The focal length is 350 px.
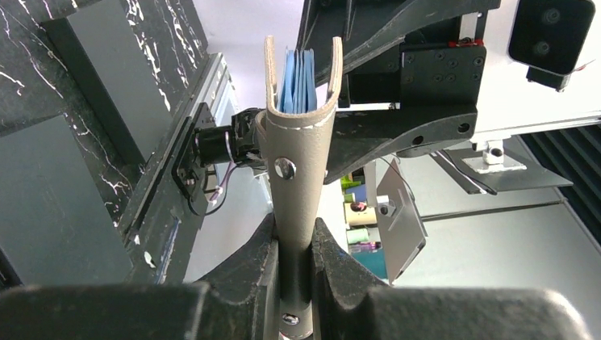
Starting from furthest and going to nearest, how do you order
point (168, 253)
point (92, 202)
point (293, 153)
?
point (168, 253), point (92, 202), point (293, 153)

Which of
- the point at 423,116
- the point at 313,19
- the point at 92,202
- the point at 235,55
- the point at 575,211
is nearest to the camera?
the point at 313,19

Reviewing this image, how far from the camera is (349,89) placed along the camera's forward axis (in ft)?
0.827

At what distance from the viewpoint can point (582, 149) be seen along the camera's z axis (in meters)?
2.837

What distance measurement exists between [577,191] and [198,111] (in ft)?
11.424

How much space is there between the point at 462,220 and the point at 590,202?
3.258ft

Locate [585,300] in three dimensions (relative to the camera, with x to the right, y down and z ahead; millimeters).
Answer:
(2194, 1007, 2618)

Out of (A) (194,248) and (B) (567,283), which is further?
(B) (567,283)

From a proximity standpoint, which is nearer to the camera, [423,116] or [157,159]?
[423,116]

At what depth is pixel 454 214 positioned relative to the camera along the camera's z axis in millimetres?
3339

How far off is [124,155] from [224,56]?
46.4 centimetres

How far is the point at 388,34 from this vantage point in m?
0.172

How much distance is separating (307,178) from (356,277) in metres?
0.031

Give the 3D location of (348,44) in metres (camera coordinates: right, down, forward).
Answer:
(0.024, -0.062, 0.173)

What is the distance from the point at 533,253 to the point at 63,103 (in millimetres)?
3512

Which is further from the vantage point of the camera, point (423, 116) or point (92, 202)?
point (92, 202)

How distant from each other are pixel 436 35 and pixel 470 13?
0.097 ft

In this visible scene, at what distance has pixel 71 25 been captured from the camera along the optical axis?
310 mm

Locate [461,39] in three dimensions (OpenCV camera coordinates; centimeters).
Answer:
(9.6, -7.8, 20.9)

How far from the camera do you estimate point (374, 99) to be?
25.7 centimetres

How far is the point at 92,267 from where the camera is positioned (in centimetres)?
29.2

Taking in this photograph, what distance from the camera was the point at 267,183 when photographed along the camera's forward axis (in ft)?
3.543

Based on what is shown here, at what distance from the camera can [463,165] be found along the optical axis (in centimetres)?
89.7
